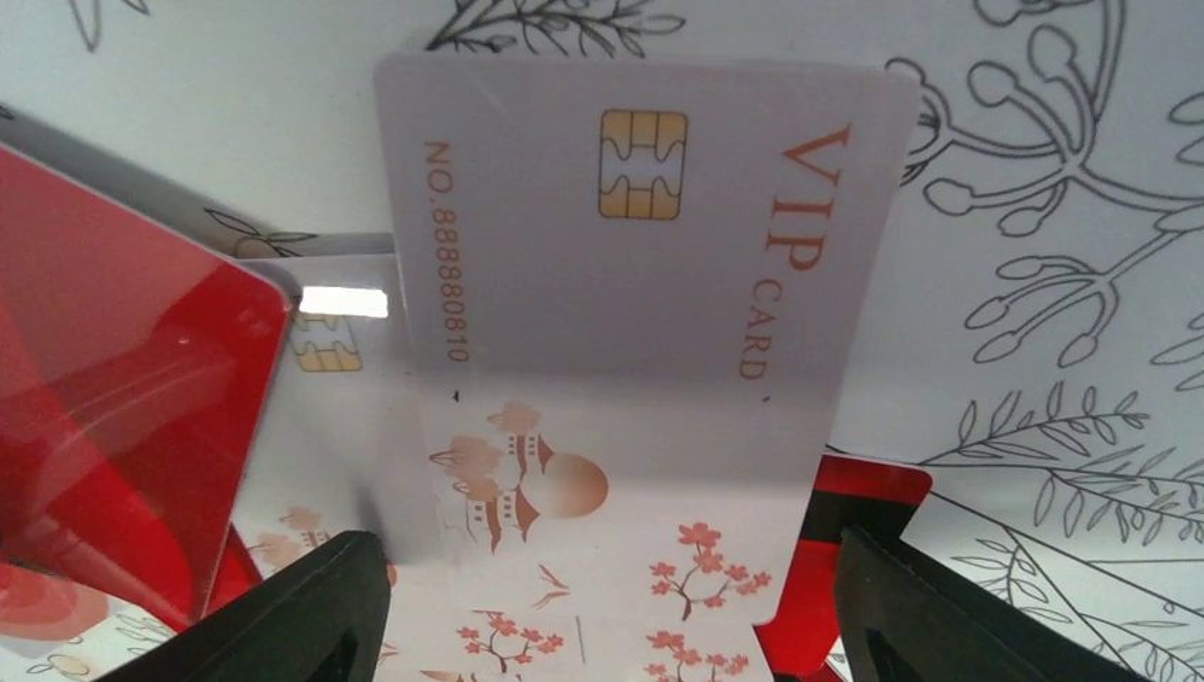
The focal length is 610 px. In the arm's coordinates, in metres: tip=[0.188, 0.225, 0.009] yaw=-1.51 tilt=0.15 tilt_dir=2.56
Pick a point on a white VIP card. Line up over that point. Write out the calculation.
White VIP card: at (641, 202)
Where the gripper would land: (618, 552)
Offset right in the picture ≈ 0.003 m
Offset up in the picture ≈ 0.057 m
Picture right, in the arm's axes = (cos(yaw), sin(yaw)) = (cos(-1.51), sin(-1.51)) = (0.061, -0.998)
Picture up, in the arm's axes = (-sin(yaw), cos(yaw)) = (0.998, 0.061)
Move = offset right × picture right + offset up × picture up = 0.003 × (0.061, -0.998) + 0.057 × (0.998, 0.061) = (0.057, 0.000) m
Target = tip + move = (0.188, 0.225) + (0.057, 0.000) = (0.245, 0.225) m
Length of the move = √(0.057² + 0.000²) = 0.057 m
Lined up to begin with (within 0.02 m)? 0.057 ≥ 0.02, so no
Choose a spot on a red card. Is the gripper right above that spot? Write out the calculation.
Red card: at (144, 326)
Where the gripper would land: (618, 552)
Offset right in the picture ≈ -0.063 m
Offset up in the picture ≈ 0.041 m
Picture right, in the arm's axes = (cos(yaw), sin(yaw)) = (cos(-1.51), sin(-1.51)) = (0.061, -0.998)
Picture up, in the arm's axes = (-sin(yaw), cos(yaw)) = (0.998, 0.061)
Move = offset right × picture right + offset up × picture up = -0.063 × (0.061, -0.998) + 0.041 × (0.998, 0.061) = (0.037, 0.065) m
Target = tip + move = (0.188, 0.225) + (0.037, 0.065) = (0.225, 0.290) m
Length of the move = √(0.037² + 0.065²) = 0.075 m
Lined up (within 0.02 m)? 0.075 ≥ 0.02, so no
